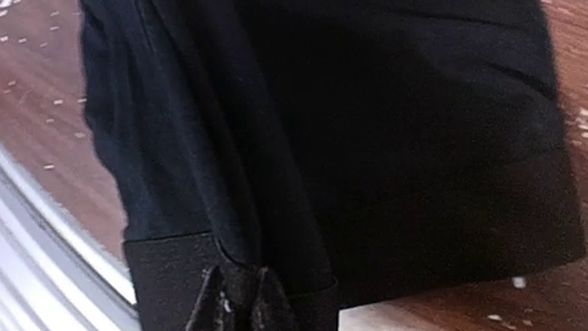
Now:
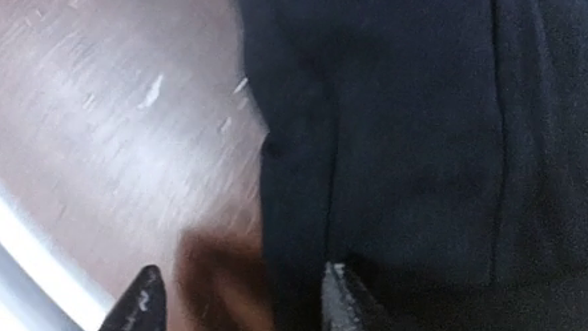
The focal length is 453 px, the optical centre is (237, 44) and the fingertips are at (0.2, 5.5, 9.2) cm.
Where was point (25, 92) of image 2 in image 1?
[84, 173]
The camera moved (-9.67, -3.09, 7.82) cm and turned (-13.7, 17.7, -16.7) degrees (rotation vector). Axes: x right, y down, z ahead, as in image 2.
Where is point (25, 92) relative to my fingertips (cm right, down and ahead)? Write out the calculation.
Same point in image 1: (84, 173)
Lens distortion: too large to triangulate
Depth by eye: about 11.3 cm
Right of the camera: about -5.7 cm
Down from the camera: about 1.3 cm
Offset = (right, down, depth) - fingertips = (-5.7, 1.3, 11.3) - (0.2, 5.5, 9.2) = (-5.9, -4.2, 2.1) cm
Would closing now pinch that exact spot? no
